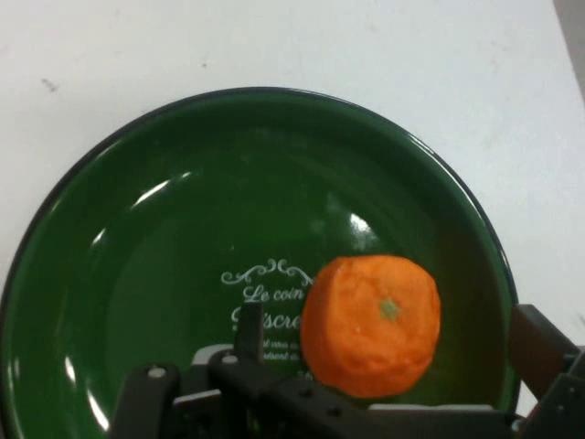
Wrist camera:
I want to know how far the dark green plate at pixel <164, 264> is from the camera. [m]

0.274

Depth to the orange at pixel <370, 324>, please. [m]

0.219

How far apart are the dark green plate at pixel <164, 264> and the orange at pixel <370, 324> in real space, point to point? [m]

0.110

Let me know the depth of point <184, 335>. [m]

0.264

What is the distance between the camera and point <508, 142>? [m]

0.306

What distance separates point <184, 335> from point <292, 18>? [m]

0.192

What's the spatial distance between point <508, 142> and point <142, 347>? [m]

0.220

